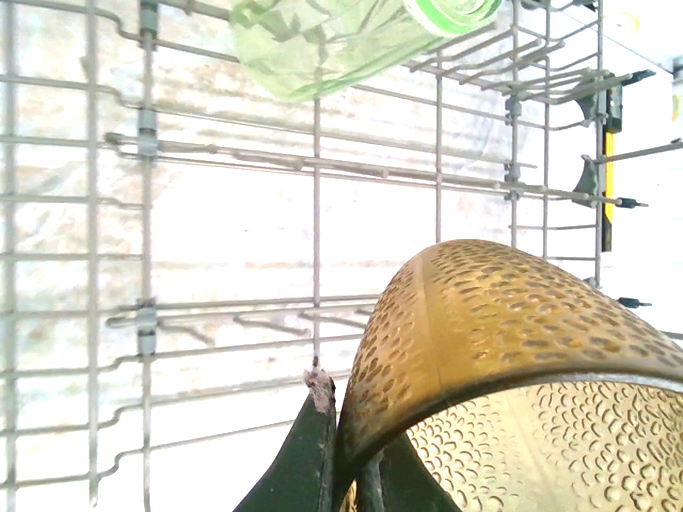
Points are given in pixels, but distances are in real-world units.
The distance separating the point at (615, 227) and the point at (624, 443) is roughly 50 cm.
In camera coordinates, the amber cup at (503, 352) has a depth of 7 cm.
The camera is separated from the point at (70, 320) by 25 cm.
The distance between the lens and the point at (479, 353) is 7 cm.
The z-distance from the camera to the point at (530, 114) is 45 cm.
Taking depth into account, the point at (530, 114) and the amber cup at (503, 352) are 45 cm apart.
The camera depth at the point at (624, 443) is 12 cm.
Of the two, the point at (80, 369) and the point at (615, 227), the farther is the point at (615, 227).
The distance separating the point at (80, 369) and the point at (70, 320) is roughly 3 cm.
